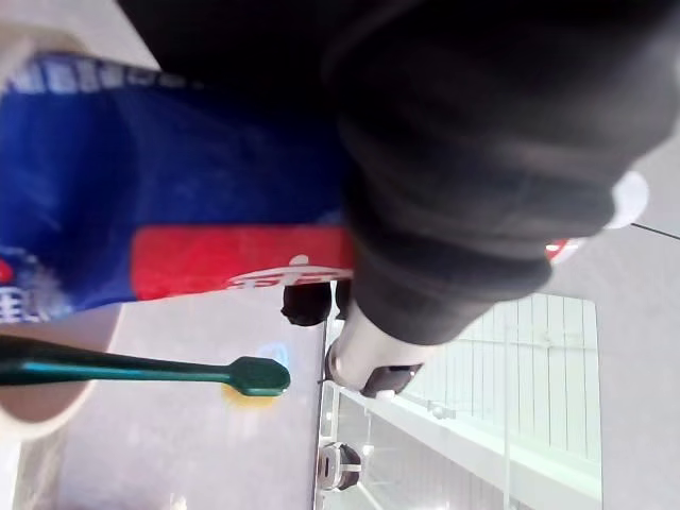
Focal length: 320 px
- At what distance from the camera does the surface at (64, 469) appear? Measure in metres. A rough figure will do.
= 0.31
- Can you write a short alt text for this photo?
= A blue and red packet beside a black ribbed gripper finger, with a green toothbrush below.
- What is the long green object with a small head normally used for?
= Brushing teeth
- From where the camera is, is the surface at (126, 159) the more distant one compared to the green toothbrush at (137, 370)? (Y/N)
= N
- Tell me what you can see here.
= I can see a black ribbed gripper finger in front of a blue and red package with white lettering, with a green toothbrush and part of a cream-coloured vessel at the left and pale surfaces behind.
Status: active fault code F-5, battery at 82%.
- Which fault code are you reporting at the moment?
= F-5
